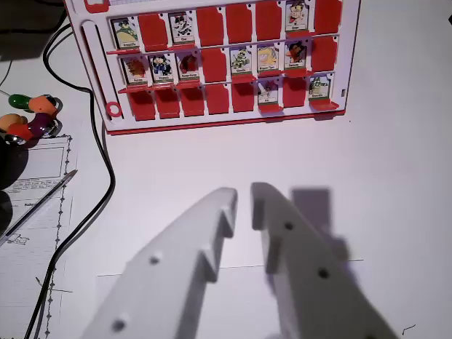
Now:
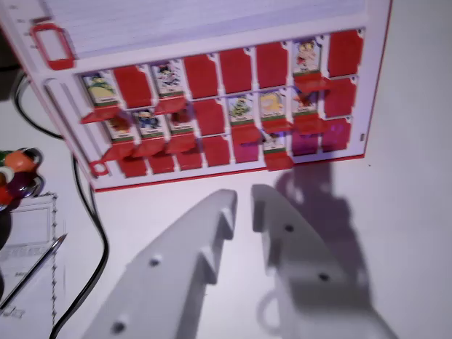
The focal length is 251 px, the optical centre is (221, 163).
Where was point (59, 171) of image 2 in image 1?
[76, 117]
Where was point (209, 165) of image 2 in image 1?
[210, 113]
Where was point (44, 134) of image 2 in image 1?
[66, 86]
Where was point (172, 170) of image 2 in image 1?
[178, 116]
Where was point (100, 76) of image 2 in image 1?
[127, 22]
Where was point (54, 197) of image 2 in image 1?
[69, 138]
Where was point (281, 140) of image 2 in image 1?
[274, 94]
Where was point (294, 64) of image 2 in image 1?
[287, 22]
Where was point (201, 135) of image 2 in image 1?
[206, 82]
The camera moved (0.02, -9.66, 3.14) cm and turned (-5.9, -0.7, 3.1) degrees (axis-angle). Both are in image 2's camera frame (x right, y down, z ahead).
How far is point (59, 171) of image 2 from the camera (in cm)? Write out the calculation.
In image 1: (76, 117)
Lens distortion: small
Without the rotation = (76, 117) rotated by (5.9, 0.7, -3.1) degrees = (74, 98)
Shift in y = 98 - 171 = -73 px
Pixels from centre = 98 - 163 = -65 px
Depth = (focal length * move down - pixels from centre * move ahead) / shift = (251 * (-9.66) - (-65) * 3.14) / (-73) = (-2424.66 - (-204.1)) / (-73) = -2220.56 / (-73) = 30.4 cm
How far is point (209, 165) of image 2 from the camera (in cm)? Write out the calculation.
In image 1: (210, 113)
Lens distortion: small
Without the rotation = (210, 113) rotated by (5.9, 0.7, -3.1) degrees = (209, 86)
Shift in y = 86 - 165 = -79 px
Pixels from centre = 86 - 163 = -77 px
Depth = (focal length * move down - pixels from centre * move ahead) / shift = (251 * (-9.66) - (-77) * 3.14) / (-79) = (-2424.66 - (-241.78)) / (-79) = -2182.88 / (-79) = 27.6 cm
